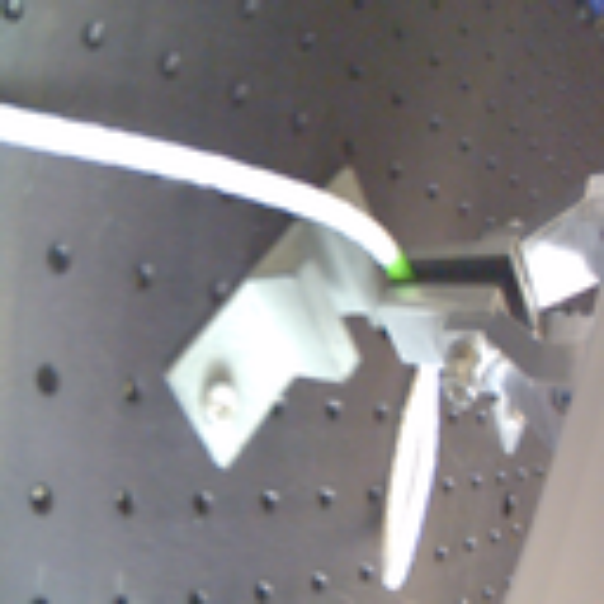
what depth is the spot at pixel (214, 563) at
Estimated at 0.155m.

Which is farther away in this picture, the spot at pixel (134, 68) or the spot at pixel (318, 181)?
Probably the spot at pixel (318, 181).

How far from the camera would you say the spot at pixel (261, 540) is?
Approximately 0.166m.

distance camera the spot at pixel (25, 460)
Estimated at 0.122m.

distance camera the spot at pixel (323, 243)
About 0.169m.

Give me the range from the camera to the spot at pixel (186, 195).
Somewhere near 0.153m.

